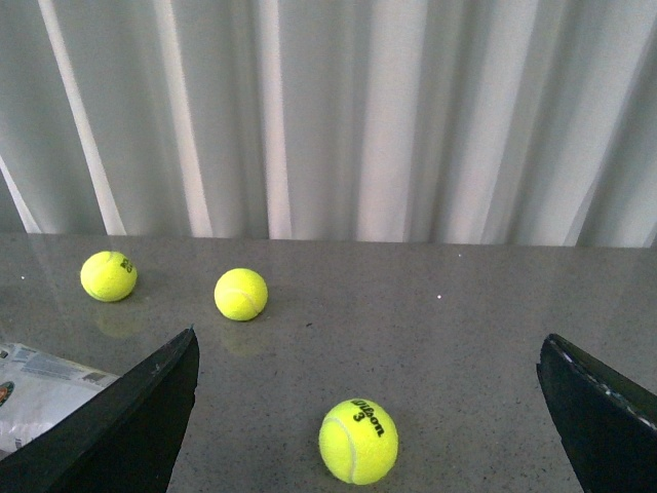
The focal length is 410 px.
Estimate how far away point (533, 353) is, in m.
0.491
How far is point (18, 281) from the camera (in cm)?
59.9
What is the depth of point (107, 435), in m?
0.066
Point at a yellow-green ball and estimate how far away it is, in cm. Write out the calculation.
Pixel: (108, 274)
Opposite edges: (94, 254), (123, 298)
Span in the image = √((123 - 94)² + (298 - 254)²) = 53 px
True span ≈ 7.0 cm
Distance = focal length · true span / span in the image = 410 · 7.0 / 53 = 54.2 cm
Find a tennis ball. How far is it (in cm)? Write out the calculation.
Pixel: (359, 441)
Opposite edges: (319, 441), (397, 441)
Span in the image = 397 - 319 = 78 px
True span ≈ 6.5 cm
Distance = focal length · true span / span in the image = 410 · 6.5 / 78 = 34.2 cm
